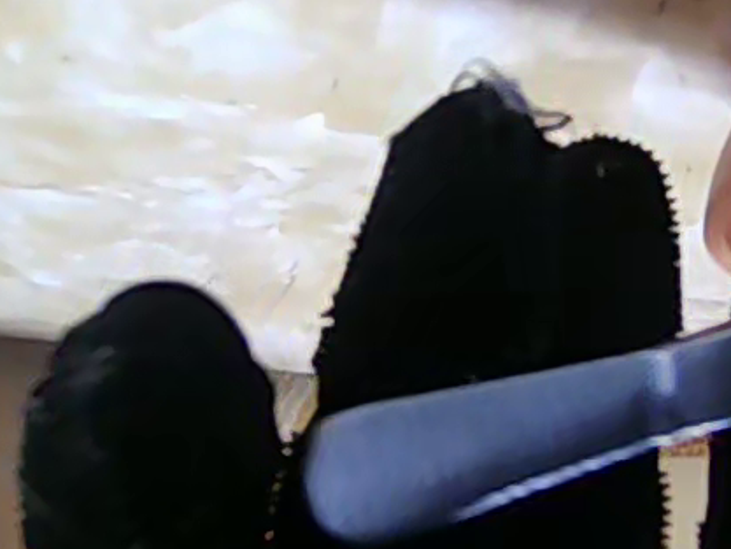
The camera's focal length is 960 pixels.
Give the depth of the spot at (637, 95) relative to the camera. 7 inches
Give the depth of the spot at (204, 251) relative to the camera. 11 inches
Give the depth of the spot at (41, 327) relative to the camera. 14 inches
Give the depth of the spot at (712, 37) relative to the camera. 6 inches
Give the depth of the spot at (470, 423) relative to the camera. 3 inches
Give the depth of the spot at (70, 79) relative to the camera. 8 inches
